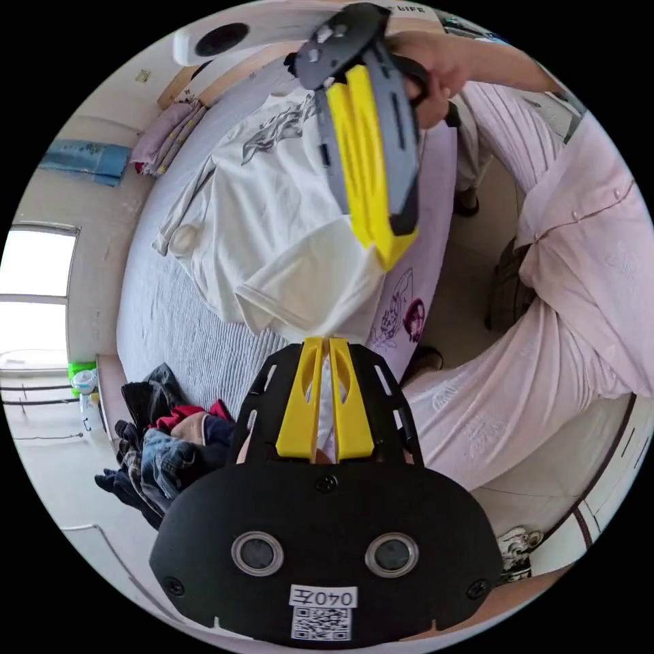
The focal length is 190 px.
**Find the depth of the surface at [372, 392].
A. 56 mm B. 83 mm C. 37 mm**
B

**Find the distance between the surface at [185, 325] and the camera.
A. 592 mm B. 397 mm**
B

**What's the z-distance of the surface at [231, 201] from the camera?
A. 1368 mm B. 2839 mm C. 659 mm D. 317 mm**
D

